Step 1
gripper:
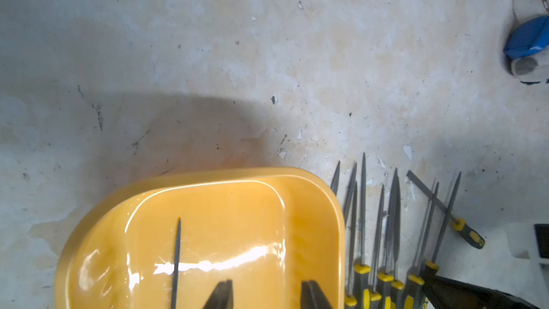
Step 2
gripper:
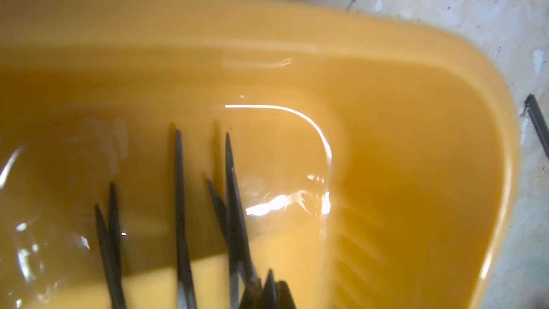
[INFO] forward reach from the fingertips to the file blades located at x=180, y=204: 0.017 m
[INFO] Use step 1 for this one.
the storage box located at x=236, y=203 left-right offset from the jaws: 0.032 m to the left
